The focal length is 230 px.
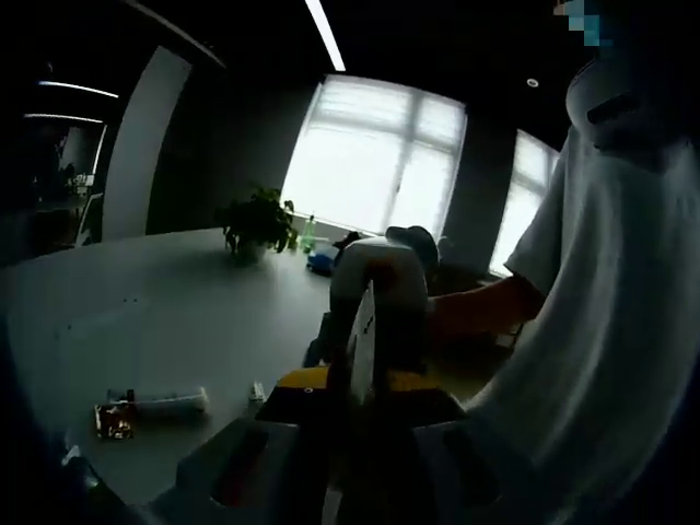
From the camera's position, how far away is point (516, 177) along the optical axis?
210.7 cm

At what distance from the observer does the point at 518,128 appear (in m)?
1.947

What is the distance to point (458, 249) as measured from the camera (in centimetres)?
232.7

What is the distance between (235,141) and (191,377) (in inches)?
114.87

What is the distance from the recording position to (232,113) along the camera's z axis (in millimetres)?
2257

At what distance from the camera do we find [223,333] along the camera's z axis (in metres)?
0.447

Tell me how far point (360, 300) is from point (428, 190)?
240.5cm

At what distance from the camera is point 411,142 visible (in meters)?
2.229

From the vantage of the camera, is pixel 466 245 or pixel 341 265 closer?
pixel 341 265

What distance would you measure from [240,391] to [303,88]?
299.7cm

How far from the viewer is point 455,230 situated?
2.297 metres

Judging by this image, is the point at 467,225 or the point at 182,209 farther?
the point at 182,209

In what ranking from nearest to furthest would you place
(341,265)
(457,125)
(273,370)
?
(341,265)
(273,370)
(457,125)

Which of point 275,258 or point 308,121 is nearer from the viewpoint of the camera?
point 275,258

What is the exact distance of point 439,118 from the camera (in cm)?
212.9

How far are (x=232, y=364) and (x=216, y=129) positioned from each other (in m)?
3.203

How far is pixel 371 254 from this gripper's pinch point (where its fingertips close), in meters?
0.072

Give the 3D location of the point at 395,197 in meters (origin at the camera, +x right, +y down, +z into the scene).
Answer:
(0.427, -0.692, 2.368)

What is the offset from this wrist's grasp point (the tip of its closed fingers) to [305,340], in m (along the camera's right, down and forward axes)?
(-0.117, 0.138, 0.408)

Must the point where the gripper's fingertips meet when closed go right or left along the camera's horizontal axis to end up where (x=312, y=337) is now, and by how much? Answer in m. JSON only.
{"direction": "left", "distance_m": 0.105}

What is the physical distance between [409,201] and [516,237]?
138.2 centimetres

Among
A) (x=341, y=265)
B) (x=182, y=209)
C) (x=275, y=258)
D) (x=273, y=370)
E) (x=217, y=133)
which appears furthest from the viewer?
(x=182, y=209)

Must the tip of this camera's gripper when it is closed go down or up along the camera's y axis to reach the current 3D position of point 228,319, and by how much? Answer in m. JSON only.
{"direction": "down", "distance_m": 0.091}

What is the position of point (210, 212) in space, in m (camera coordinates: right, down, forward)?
(-1.849, -0.641, 2.510)

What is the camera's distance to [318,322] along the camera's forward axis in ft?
2.122

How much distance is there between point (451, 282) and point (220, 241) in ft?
6.769

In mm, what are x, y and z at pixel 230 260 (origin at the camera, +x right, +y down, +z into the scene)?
(-544, -9, 910)
